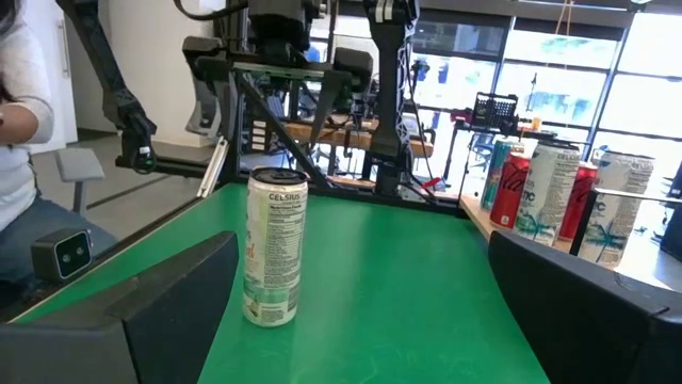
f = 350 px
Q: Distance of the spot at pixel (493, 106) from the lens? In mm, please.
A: 3346
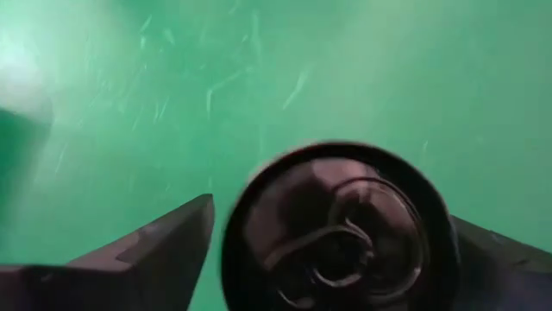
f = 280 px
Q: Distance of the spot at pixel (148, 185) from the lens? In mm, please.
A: 224
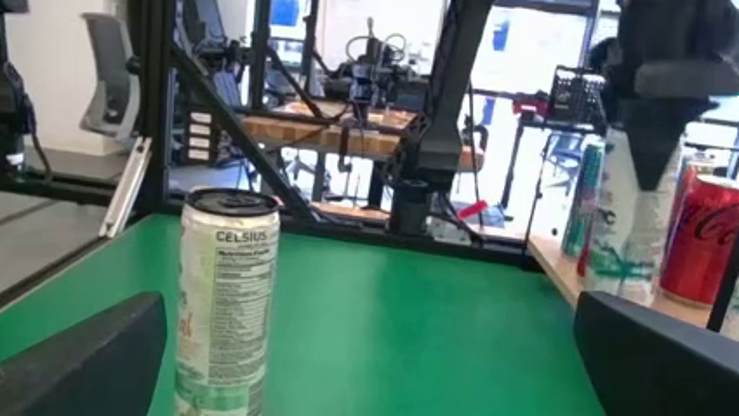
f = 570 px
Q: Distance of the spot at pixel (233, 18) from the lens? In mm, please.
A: 3623
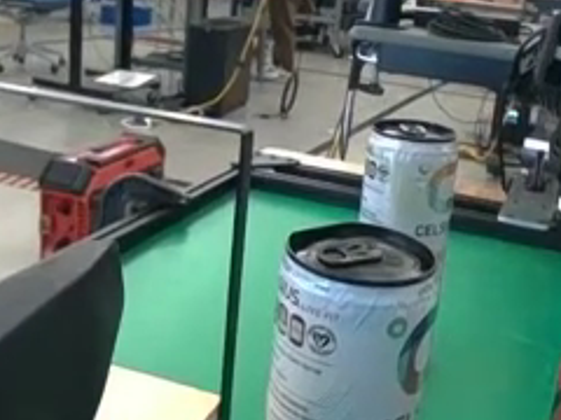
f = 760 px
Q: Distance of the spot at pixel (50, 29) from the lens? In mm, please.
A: 5346
